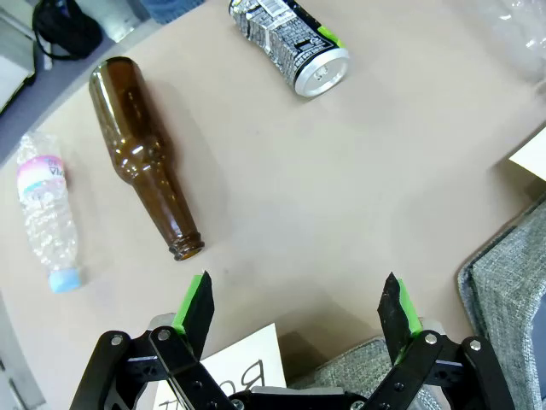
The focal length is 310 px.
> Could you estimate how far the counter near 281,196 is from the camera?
Somewhere near 9.7 inches.
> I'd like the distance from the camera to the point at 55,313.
It's about 10.8 inches away.
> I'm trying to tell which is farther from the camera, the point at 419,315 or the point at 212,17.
The point at 212,17 is more distant.
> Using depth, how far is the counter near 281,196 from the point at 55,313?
Around 11.2 inches, point to point.
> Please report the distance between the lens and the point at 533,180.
8.3 inches from the camera.
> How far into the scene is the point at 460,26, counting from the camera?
9.2 inches from the camera.
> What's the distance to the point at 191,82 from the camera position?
It's about 10.7 inches away.
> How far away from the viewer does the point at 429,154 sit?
Close to 9.1 inches.
